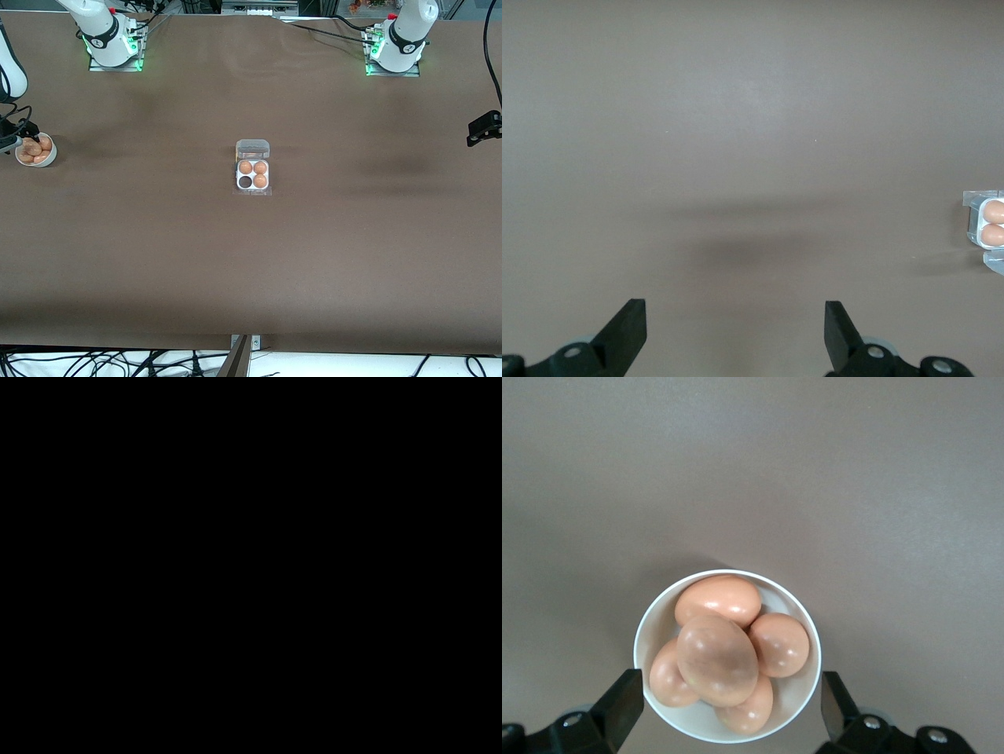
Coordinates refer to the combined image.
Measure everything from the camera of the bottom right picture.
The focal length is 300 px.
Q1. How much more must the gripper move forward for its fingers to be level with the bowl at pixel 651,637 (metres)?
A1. 0.038 m

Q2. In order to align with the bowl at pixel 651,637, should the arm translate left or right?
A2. left

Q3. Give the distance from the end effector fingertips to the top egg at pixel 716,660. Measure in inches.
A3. 0.6 in

